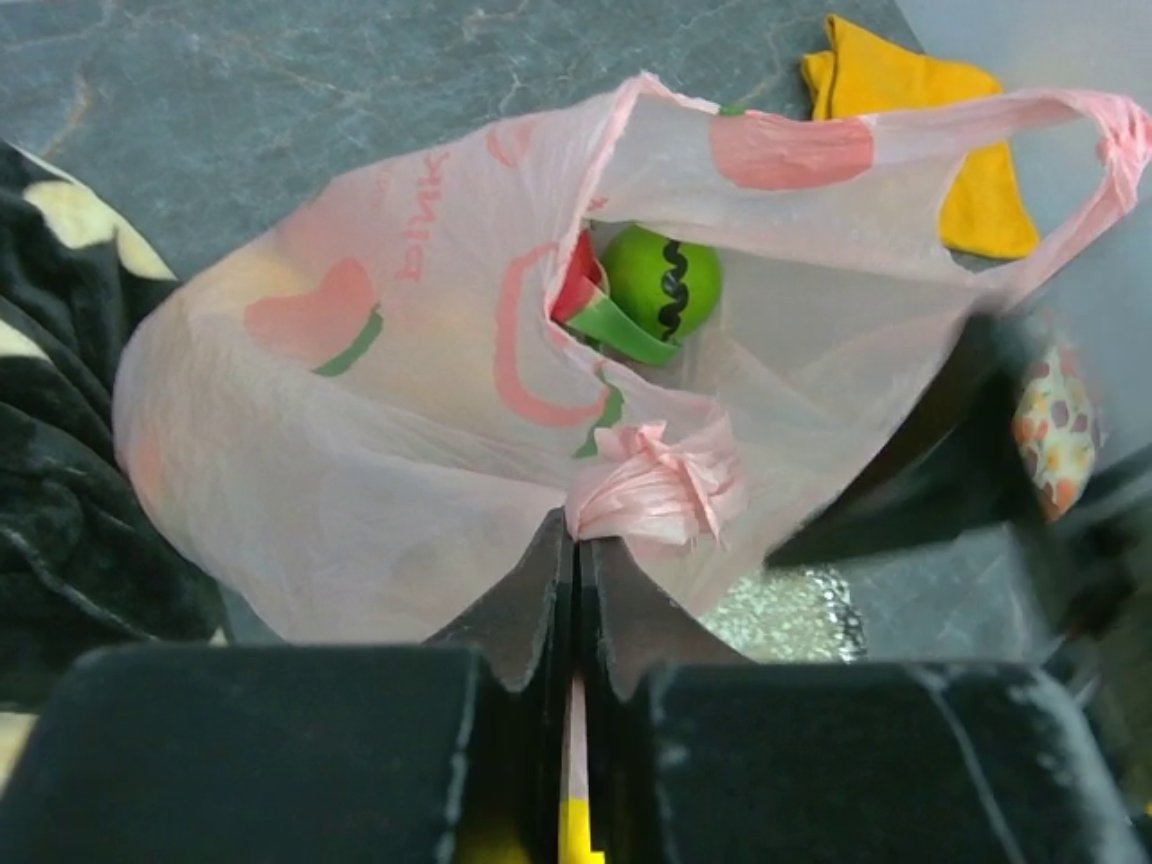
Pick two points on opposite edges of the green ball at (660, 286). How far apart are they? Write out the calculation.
Actual size ≈ 7.5 cm
Opposite edges: (604, 269), (717, 303)
Apparent size = √((717 − 604)² + (303 − 269)²) = 118 px
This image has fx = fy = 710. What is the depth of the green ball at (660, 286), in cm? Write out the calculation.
Distance = focal length × actual size / apparent size = 710 × 7.5 / 118 = 45.1 cm
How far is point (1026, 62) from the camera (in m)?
0.71
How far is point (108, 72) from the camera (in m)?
0.42
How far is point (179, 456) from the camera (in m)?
0.31
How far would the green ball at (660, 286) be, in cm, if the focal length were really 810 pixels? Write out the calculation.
Distance = focal length × actual size / apparent size = 810 × 7.5 / 118 = 51.5 cm
